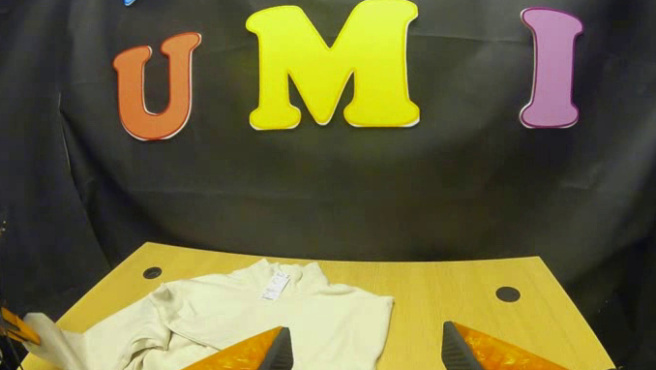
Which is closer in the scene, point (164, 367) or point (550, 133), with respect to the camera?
point (164, 367)

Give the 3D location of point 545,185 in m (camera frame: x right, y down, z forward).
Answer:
(0.523, -0.002, 0.618)

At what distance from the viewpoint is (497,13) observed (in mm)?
503

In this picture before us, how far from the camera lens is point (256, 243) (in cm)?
81.2

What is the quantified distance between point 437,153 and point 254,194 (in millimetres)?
448

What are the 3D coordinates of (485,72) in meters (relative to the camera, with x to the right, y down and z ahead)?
(0.327, -0.278, 0.559)

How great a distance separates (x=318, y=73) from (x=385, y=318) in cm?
57.7

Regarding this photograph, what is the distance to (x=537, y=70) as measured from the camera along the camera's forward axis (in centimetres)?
52.6

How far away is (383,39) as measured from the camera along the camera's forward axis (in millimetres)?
574

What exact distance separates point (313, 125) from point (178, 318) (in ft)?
1.802

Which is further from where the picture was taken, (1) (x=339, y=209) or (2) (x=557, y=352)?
(1) (x=339, y=209)

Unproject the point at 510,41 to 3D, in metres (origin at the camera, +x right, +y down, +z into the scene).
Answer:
(0.383, -0.362, 0.519)

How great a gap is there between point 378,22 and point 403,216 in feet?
1.650

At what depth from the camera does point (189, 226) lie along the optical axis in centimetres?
83.6

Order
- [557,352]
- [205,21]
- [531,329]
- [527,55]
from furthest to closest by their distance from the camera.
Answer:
[205,21] > [527,55] > [531,329] > [557,352]

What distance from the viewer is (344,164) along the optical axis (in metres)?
0.690

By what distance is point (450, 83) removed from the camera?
1.917 ft

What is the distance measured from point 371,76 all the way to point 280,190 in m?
0.364

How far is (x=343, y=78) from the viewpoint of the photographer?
619mm

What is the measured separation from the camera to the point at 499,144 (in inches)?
23.98

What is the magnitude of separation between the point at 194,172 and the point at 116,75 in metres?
0.436

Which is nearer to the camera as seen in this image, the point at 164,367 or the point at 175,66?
the point at 164,367

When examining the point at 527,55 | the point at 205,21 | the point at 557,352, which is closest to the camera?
the point at 557,352
